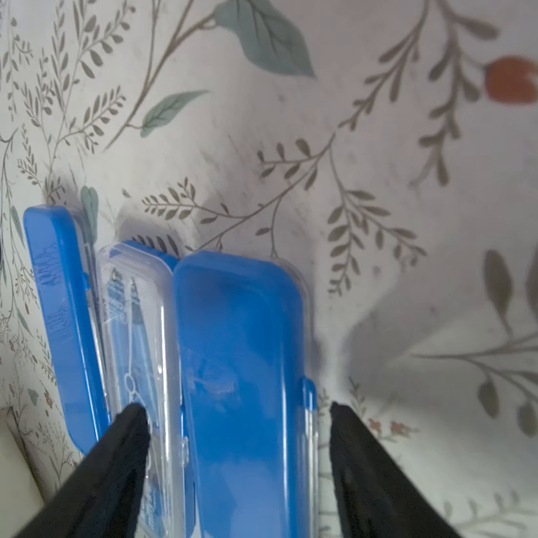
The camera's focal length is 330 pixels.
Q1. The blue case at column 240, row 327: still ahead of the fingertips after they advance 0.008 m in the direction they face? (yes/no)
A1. Yes.

